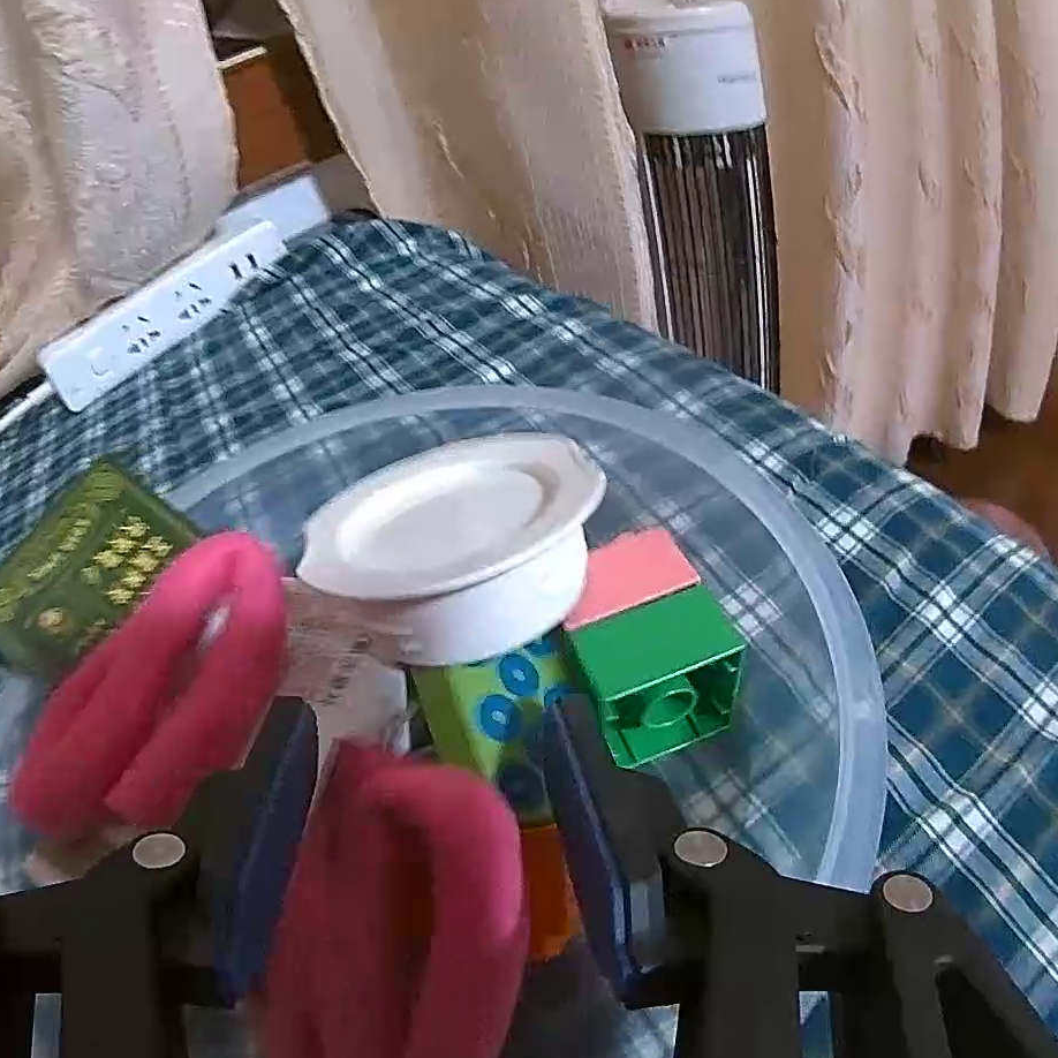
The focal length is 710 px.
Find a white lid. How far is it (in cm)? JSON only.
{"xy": [440, 522], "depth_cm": 14.7}
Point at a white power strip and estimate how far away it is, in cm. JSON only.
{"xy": [184, 299], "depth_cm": 43.5}
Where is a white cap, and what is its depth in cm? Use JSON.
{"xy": [690, 75], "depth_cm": 40.9}
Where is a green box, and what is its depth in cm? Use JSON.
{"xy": [658, 667], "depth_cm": 13.1}
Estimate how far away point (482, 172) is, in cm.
50.0
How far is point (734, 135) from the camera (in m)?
0.44
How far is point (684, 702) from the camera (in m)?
0.14
